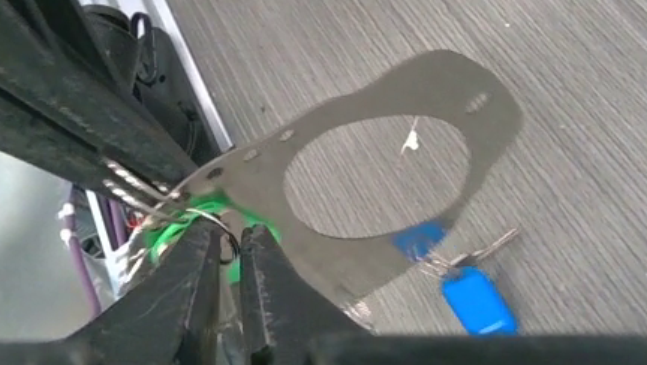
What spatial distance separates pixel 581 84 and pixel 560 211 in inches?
2.66

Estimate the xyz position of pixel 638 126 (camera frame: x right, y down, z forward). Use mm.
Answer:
(151, -28, 332)

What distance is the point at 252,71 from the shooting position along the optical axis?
1.461ft

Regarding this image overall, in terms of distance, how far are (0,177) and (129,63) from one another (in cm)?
26.7

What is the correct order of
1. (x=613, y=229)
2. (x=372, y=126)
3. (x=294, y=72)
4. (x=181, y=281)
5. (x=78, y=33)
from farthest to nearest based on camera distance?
(x=294, y=72), (x=372, y=126), (x=613, y=229), (x=78, y=33), (x=181, y=281)

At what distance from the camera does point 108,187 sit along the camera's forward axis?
0.441 ft

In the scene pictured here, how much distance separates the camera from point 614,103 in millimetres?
340

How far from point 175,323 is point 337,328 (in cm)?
2.2

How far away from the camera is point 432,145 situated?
0.375 metres

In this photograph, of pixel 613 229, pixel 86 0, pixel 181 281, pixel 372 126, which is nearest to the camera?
pixel 181 281

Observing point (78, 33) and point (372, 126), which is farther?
point (372, 126)

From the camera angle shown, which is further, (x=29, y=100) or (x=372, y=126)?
(x=372, y=126)

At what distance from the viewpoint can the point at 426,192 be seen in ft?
1.211

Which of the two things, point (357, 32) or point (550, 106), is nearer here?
point (550, 106)

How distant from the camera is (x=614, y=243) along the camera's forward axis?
323 millimetres

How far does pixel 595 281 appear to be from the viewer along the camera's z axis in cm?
32.2

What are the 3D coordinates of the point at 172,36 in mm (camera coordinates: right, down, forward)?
(-117, -113, 487)

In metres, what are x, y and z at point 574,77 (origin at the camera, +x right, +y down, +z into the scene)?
(0.128, -0.055, 0.351)

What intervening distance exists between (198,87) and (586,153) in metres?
0.259

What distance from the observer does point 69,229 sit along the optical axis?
1.540ft

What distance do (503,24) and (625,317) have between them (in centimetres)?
16.6

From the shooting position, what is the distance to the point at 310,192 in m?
0.401
